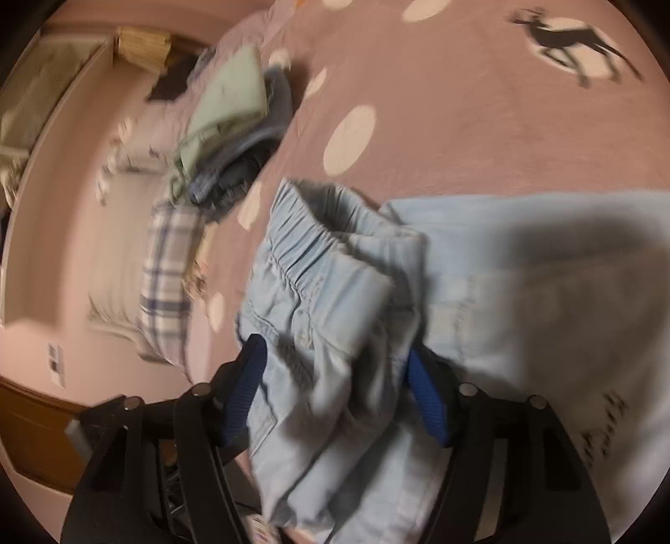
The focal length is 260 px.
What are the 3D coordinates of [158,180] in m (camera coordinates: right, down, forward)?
(-0.762, -0.396, 0.856)

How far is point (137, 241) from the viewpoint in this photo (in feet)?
2.53

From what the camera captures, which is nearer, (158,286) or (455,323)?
(455,323)

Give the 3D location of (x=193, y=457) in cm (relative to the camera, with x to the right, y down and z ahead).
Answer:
(-3.4, 4.4, 4.2)

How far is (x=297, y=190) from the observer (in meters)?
0.15

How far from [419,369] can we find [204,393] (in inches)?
3.00

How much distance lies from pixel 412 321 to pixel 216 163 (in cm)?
35.5

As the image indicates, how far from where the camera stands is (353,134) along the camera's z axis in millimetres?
190

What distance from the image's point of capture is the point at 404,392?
0.340 ft

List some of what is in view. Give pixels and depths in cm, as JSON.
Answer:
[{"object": "pale-blue garment", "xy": [544, 272], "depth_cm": 7.0}]

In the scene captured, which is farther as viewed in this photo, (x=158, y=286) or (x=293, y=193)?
(x=158, y=286)

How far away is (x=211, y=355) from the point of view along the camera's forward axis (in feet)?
1.27

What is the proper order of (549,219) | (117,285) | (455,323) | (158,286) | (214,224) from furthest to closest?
1. (117,285)
2. (158,286)
3. (214,224)
4. (455,323)
5. (549,219)

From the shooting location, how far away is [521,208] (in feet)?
0.26

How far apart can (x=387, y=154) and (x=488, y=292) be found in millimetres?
112

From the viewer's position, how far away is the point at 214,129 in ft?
0.85

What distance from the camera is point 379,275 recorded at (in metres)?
0.10
